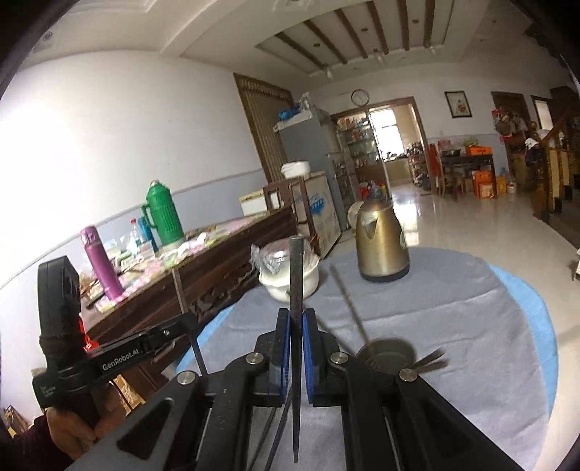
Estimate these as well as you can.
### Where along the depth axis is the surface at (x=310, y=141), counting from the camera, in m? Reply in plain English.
2.70 m, roughly.

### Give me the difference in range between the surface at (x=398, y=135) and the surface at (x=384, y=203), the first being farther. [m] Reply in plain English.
Close to 3.21 m.

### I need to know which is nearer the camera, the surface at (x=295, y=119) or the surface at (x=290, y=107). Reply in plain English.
It's the surface at (x=295, y=119).

